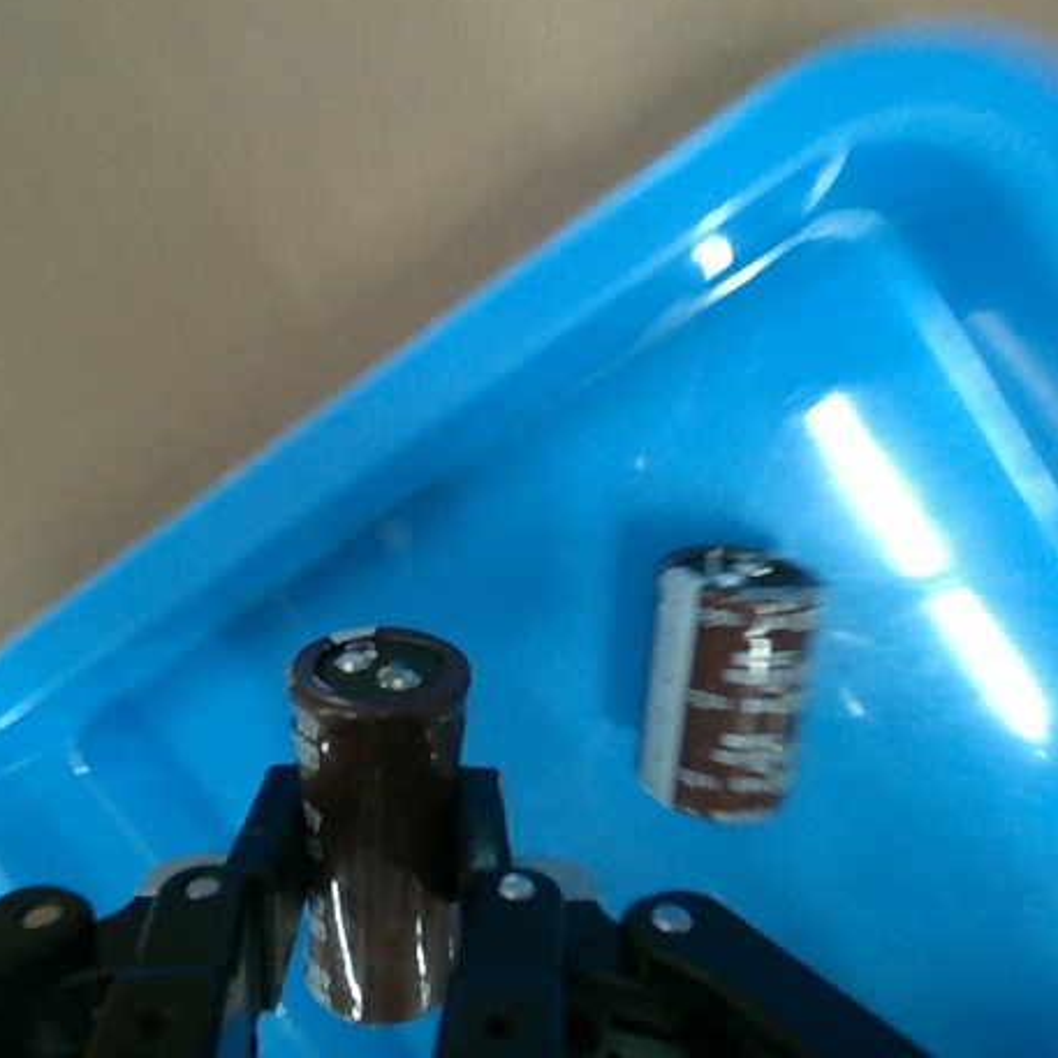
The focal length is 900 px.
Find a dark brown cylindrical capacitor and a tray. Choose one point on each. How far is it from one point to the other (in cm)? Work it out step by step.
Dark brown cylindrical capacitor: pixel (376, 693), depth ≈ 13.7 cm
Tray: pixel (855, 339), depth ≈ 16.8 cm
Difference across the image ≈ 10.7 cm
Depth difference = 16.8 - 13.7 = 3.1 cm
Total distance = sqrt(difference across the image^2 + depth difference^2) = sqrt(10.7^2 + 3.1^2) = 11.1 cm
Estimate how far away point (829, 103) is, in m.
0.133
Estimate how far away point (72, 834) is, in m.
0.214
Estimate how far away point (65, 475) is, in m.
0.205
